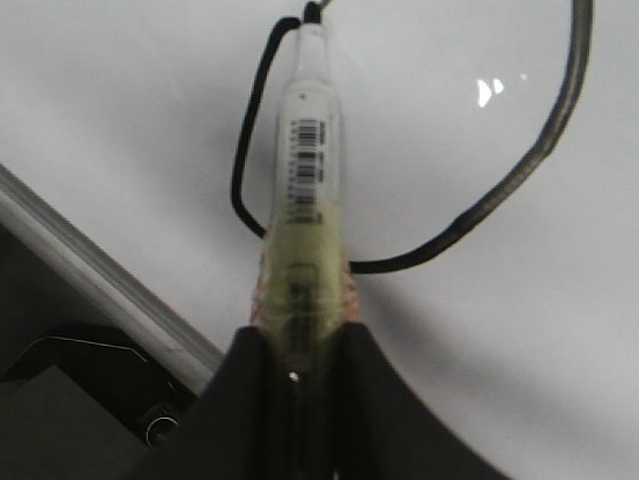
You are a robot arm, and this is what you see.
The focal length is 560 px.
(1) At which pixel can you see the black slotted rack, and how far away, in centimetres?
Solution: Not in this picture.
